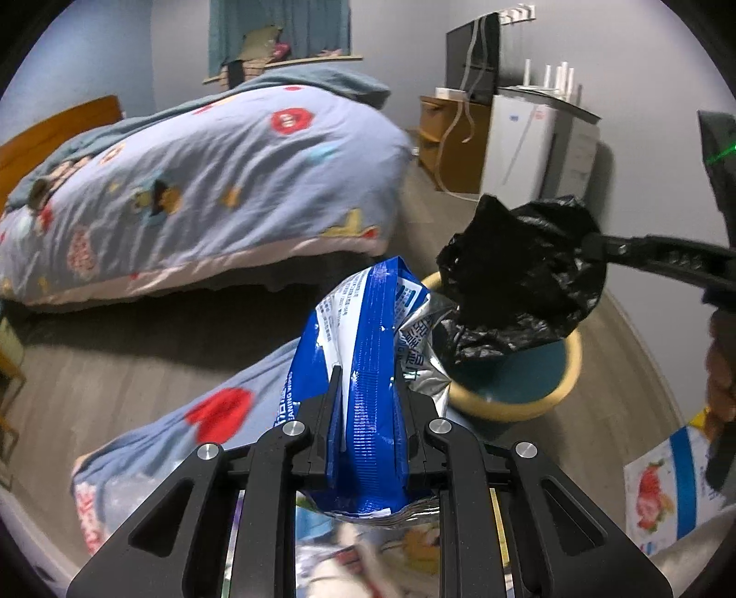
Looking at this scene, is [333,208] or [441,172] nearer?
[333,208]

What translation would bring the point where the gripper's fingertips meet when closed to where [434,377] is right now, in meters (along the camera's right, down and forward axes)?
(0.033, 0.001, 0.002)

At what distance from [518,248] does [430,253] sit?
77.3cm

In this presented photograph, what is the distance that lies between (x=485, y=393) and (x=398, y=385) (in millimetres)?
233

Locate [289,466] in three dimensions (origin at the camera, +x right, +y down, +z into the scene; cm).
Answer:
(-2.0, 4.1, 6.1)

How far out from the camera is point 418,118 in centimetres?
243.1

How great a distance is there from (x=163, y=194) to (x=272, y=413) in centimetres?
47.1

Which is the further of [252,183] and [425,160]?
[425,160]

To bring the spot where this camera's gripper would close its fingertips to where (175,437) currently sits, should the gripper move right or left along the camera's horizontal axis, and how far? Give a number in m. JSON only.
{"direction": "left", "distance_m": 0.222}

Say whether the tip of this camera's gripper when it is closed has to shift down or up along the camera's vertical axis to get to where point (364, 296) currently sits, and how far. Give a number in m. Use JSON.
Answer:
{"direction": "up", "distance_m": 0.039}

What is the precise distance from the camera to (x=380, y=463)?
0.079 m

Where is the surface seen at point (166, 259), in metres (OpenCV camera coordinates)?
(-0.411, -0.091, 0.467)

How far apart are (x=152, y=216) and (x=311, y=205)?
375mm

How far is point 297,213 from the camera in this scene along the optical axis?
14.93 inches

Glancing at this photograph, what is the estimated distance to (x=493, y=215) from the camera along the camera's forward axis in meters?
0.178

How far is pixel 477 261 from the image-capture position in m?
0.204

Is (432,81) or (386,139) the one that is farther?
(432,81)

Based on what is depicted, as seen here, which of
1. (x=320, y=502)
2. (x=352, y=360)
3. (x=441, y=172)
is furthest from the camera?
(x=441, y=172)

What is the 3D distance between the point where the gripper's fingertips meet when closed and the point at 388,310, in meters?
0.033

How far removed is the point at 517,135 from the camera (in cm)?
71.4

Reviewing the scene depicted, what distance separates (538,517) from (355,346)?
0.091 meters

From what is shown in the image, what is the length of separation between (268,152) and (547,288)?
0.428 metres

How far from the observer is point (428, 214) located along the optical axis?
1153mm

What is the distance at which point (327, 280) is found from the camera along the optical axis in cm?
54.8

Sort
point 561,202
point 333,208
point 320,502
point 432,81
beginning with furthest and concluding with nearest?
1. point 432,81
2. point 333,208
3. point 561,202
4. point 320,502

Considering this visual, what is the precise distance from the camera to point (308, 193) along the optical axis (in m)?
0.371

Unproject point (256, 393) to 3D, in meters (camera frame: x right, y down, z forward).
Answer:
(-0.132, 0.105, 0.304)
